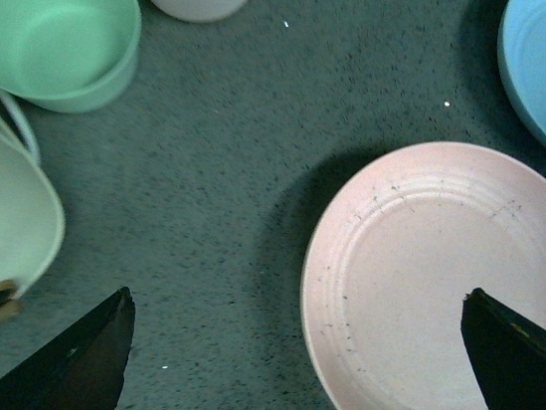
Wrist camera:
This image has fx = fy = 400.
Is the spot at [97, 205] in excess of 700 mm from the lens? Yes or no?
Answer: No
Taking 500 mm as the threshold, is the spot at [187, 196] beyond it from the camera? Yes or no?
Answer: No
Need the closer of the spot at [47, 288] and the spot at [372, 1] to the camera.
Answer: The spot at [47, 288]
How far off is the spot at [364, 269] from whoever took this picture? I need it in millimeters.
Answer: 292 mm
